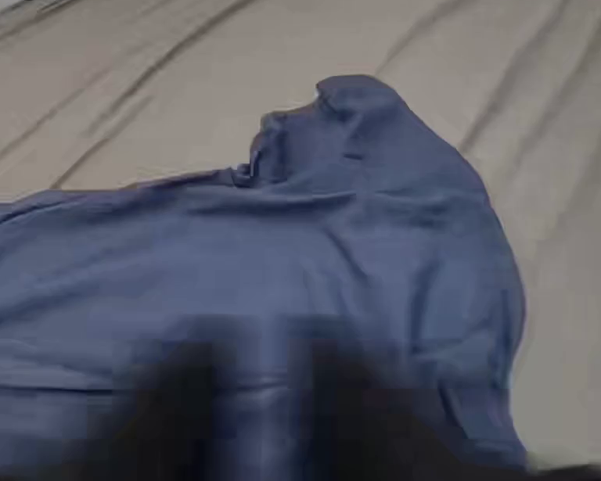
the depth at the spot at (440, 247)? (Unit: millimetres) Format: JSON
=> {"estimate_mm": 351}
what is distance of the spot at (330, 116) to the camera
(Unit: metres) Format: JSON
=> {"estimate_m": 0.462}
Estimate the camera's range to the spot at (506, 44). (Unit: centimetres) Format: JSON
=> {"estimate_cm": 50.4}
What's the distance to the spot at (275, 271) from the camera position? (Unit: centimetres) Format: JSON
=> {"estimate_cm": 36.6}
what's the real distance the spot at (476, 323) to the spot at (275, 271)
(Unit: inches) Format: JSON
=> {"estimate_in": 6.4}
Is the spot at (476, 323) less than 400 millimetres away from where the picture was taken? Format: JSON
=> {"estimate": true}
